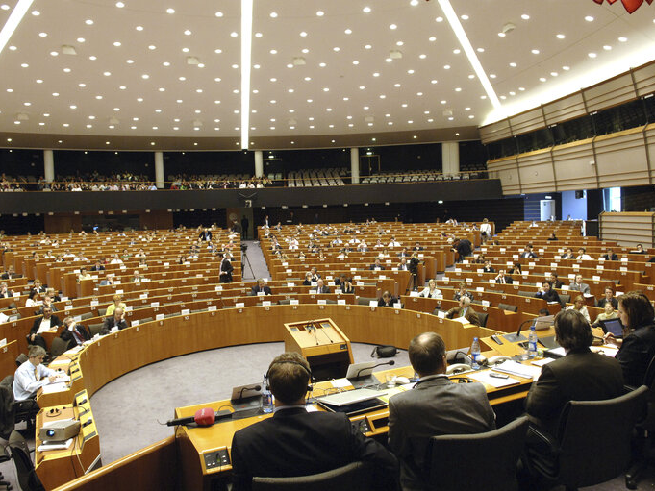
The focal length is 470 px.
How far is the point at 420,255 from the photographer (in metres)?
13.6

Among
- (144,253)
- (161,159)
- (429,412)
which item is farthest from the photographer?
(161,159)

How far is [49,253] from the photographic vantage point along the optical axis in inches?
578

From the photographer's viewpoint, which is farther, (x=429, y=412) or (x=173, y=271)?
(x=173, y=271)

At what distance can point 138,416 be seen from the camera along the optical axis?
580 cm

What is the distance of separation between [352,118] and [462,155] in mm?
9412

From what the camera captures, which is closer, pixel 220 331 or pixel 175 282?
pixel 220 331

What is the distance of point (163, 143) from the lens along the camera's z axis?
2499 cm

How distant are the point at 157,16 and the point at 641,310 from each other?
11552mm

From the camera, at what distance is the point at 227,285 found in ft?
34.2

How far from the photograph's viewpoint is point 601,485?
10.1 feet

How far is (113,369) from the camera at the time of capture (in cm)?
711

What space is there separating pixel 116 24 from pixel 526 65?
12.0 meters

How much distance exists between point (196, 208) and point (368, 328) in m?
17.5

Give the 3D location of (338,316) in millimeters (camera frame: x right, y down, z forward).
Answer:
(203, 1373, 9003)

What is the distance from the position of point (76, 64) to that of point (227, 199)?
11.5 metres

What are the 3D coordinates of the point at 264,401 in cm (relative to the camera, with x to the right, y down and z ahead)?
(-46, 114, 340)

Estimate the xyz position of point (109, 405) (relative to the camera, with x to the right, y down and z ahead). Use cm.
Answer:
(-290, 213, 617)

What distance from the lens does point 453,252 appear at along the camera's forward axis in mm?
15063

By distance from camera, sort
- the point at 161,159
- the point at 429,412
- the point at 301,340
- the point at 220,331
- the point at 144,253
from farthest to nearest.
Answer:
the point at 161,159 → the point at 144,253 → the point at 220,331 → the point at 301,340 → the point at 429,412

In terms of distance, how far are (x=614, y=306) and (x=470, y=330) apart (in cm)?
210

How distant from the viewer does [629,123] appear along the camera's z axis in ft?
49.9

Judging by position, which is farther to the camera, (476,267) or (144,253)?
(144,253)
